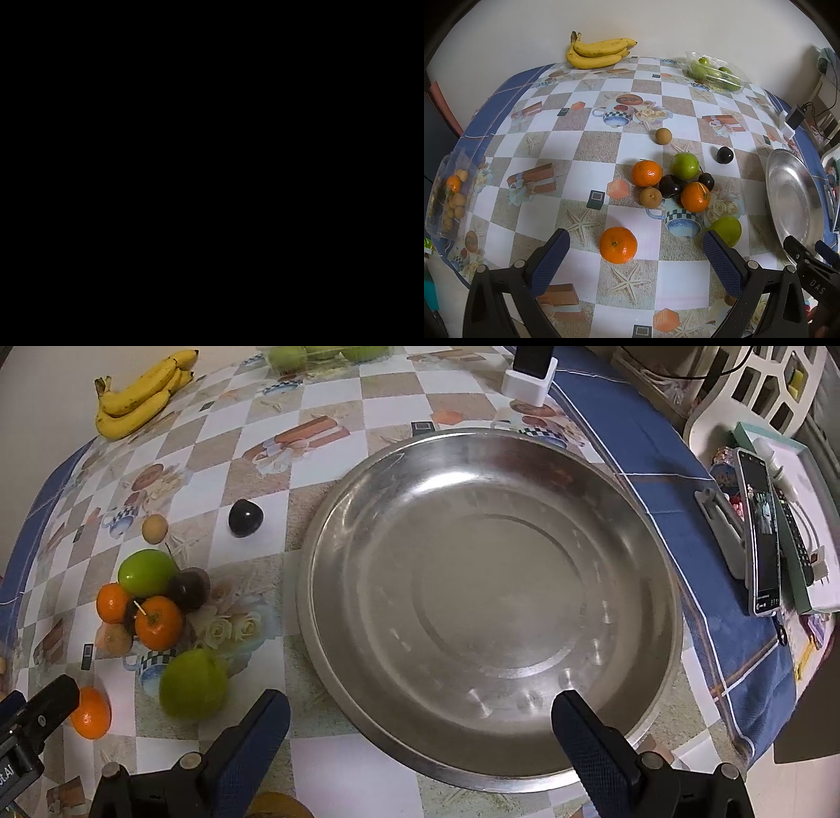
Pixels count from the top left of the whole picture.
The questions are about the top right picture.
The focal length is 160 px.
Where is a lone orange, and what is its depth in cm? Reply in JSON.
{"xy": [618, 244], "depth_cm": 14.7}
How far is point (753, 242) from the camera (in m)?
0.176
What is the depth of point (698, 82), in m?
0.345
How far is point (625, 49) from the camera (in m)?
0.370
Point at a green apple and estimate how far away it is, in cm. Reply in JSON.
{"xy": [685, 165], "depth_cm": 17.5}
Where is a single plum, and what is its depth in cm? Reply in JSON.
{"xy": [725, 155], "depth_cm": 21.9}
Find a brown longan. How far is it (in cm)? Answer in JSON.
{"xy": [651, 197], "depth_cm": 18.2}
